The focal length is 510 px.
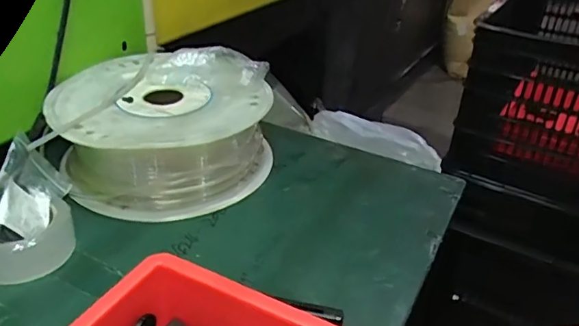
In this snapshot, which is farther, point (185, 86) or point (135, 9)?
point (135, 9)

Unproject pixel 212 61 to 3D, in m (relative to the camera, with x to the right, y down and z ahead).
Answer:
(-0.119, -0.156, 0.793)

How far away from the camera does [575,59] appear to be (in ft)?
2.662

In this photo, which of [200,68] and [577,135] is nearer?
[200,68]

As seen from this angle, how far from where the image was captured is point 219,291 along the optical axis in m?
0.452

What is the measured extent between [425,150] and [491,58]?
717 millimetres

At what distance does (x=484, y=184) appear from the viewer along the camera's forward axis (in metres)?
0.980

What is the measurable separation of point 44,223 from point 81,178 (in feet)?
0.381

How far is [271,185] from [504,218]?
50.7 cm

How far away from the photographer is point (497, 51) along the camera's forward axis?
862mm

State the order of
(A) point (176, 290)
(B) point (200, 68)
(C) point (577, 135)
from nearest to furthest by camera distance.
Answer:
(A) point (176, 290) → (B) point (200, 68) → (C) point (577, 135)

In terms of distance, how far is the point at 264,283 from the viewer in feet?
1.893

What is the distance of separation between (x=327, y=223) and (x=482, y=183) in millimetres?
459

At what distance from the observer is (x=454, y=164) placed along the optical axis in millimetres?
1006

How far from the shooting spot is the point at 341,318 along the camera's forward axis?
0.520m

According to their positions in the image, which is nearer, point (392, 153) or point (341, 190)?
point (341, 190)

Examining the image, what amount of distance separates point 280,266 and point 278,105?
3.948ft

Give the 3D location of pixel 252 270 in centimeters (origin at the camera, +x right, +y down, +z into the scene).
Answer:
(-4.3, 12.3, 58.9)

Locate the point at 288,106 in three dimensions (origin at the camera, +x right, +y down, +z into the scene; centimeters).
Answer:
(-0.4, -19.4, 176.6)

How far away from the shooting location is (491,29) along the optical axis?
0.848 meters

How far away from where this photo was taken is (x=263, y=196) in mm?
703

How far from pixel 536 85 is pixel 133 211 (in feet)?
2.196

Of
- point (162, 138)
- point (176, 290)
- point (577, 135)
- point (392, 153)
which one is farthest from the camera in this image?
point (392, 153)
